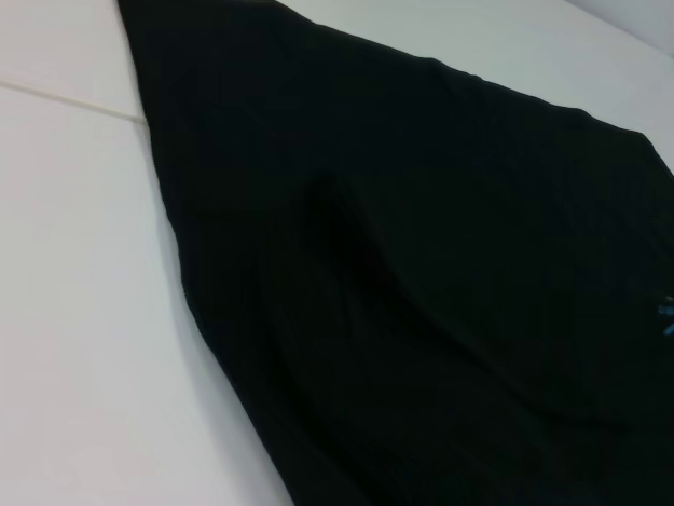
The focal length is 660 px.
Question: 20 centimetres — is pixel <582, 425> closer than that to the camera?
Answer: No.

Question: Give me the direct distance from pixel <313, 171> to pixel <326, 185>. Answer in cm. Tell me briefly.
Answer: Measured in 3D, the distance from pixel <313, 171> to pixel <326, 185> is 1.8 centimetres.

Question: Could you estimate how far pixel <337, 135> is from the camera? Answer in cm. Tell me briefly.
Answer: Pixel <337, 135> appears at a camera distance of 36.6 centimetres.

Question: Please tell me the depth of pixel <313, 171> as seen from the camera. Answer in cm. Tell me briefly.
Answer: Measured from the camera, pixel <313, 171> is 32.6 centimetres away.

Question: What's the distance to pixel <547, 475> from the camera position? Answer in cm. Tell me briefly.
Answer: In camera coordinates, pixel <547, 475> has a depth of 25.9 centimetres.

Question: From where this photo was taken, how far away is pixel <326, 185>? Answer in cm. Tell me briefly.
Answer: The estimated depth of pixel <326, 185> from the camera is 31.1 centimetres.

